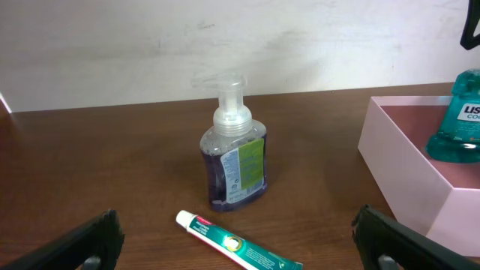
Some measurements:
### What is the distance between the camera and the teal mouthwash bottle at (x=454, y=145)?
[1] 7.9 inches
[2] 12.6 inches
[2] 12.6 inches

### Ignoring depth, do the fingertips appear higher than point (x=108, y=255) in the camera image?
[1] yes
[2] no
[1] yes

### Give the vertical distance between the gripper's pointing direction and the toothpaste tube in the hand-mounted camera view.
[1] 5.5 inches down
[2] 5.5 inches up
[1] 5.5 inches down

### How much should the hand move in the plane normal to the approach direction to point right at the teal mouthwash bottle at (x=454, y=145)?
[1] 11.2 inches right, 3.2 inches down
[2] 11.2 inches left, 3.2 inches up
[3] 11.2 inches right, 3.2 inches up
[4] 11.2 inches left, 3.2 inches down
[1] 11.2 inches right, 3.2 inches down

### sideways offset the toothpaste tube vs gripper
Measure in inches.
0.4 inches right.

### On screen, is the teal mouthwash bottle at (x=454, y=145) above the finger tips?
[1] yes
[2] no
[1] yes

